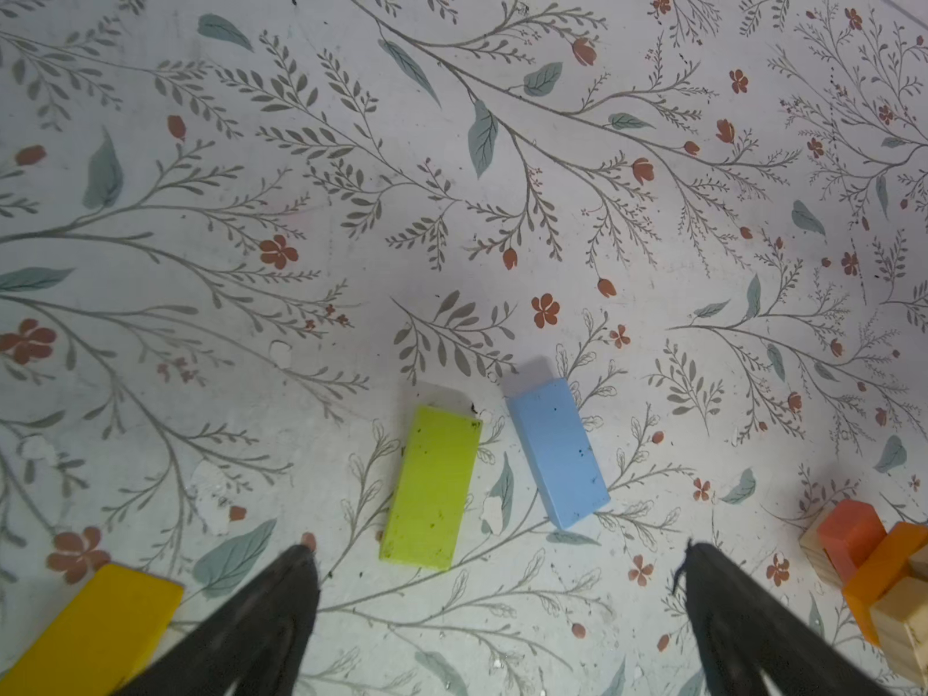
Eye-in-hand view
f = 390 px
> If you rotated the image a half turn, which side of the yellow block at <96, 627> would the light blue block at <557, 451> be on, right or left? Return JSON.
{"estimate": "left"}
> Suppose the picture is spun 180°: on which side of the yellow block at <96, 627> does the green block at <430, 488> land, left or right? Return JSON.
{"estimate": "left"}
